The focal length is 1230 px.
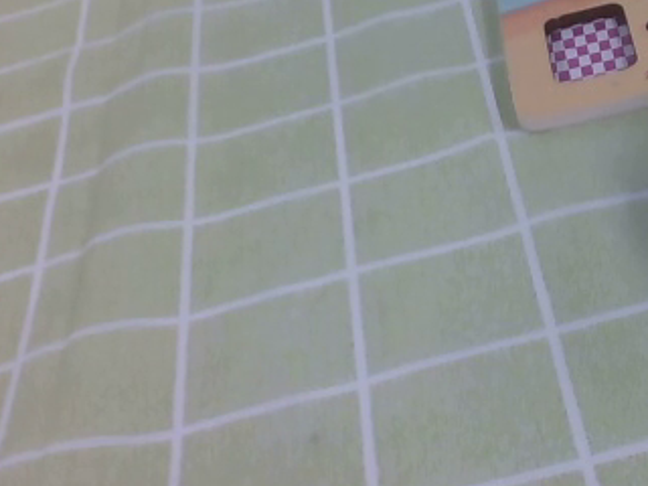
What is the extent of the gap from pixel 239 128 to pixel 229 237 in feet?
0.19

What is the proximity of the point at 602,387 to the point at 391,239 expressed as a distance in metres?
0.09

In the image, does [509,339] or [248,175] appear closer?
[509,339]

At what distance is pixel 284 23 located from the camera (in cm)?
49.3

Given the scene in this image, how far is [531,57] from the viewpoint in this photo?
0.41 meters

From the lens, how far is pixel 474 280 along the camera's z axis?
353mm

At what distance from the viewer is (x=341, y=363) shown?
0.35 metres

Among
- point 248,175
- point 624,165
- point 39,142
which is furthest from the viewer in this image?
point 39,142

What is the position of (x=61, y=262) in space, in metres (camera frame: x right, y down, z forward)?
(-0.088, 0.006, 0.431)

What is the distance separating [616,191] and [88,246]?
0.18m

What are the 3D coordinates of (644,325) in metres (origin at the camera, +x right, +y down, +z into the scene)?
(0.084, 0.022, 0.317)

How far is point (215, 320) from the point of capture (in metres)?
0.38

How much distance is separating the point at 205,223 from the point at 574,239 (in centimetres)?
12.8

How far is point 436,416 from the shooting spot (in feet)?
1.05

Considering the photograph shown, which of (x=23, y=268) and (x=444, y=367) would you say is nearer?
(x=444, y=367)

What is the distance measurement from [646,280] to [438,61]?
0.14 metres

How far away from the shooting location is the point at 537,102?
0.40 metres

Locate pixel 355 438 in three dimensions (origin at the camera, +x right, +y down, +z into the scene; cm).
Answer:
(0.8, 5.1, 32.5)

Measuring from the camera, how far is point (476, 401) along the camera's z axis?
0.32m

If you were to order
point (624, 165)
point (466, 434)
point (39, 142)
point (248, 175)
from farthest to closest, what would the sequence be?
1. point (39, 142)
2. point (248, 175)
3. point (624, 165)
4. point (466, 434)

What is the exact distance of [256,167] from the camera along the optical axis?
0.43m

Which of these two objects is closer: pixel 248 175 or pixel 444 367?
pixel 444 367

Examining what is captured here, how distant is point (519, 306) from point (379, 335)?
41 millimetres
